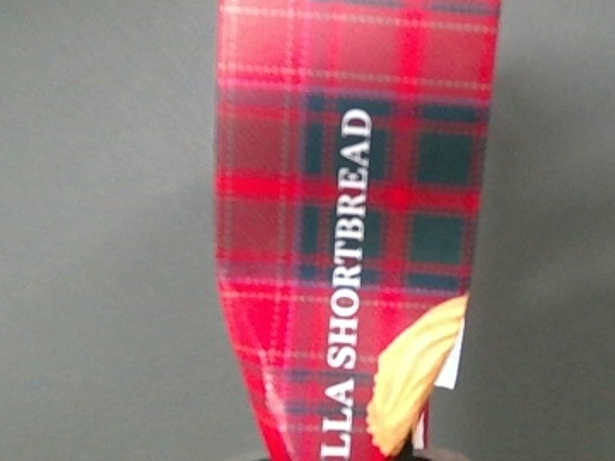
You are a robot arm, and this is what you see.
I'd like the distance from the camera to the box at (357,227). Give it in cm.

10.6cm

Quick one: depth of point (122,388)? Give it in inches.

14.2in

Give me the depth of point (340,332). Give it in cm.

10.9cm

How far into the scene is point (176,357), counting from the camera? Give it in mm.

351mm

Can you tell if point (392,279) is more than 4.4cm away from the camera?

Yes

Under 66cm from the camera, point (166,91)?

Yes

